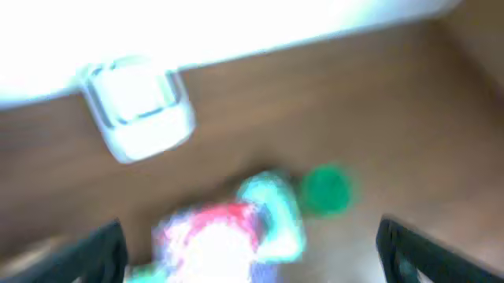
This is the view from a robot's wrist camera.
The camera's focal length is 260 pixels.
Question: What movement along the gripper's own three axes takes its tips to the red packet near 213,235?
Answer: 1.9 inches left, 6.4 inches down, 6.0 inches forward

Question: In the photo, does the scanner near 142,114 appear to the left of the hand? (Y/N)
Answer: Y

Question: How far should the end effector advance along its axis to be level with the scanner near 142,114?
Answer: 10.0 inches

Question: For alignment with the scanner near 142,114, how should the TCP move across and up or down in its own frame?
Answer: 5.9 inches left, 1.8 inches down

